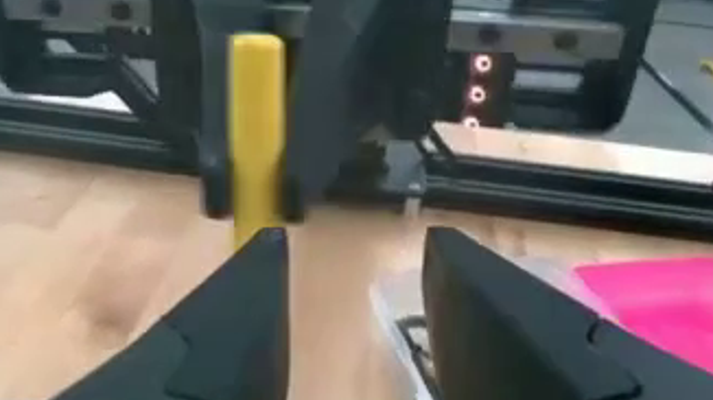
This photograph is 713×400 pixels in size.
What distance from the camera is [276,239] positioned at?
0.324ft

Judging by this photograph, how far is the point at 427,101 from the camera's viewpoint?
0.606ft

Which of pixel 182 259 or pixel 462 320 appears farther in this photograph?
pixel 182 259

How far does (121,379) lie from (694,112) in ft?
11.461

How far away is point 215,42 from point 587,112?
0.113 metres

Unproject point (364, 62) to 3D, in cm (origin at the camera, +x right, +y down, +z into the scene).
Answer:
(0.1, -2.9, 15.0)

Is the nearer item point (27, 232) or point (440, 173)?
point (27, 232)

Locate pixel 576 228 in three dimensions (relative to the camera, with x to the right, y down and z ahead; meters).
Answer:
(0.178, 0.022, 0.596)

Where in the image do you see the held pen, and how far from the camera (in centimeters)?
(256, 149), 12.4 centimeters

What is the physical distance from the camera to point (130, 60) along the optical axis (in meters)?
0.213

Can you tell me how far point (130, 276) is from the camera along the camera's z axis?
46.8cm

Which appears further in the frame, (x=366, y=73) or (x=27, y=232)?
(x=27, y=232)

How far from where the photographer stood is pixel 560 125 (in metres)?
0.211

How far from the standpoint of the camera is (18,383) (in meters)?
0.374

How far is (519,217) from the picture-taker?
60.0 cm

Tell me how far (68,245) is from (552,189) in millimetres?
395

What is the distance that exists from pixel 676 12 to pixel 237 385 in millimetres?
5409

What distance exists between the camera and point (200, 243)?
51.2 centimetres
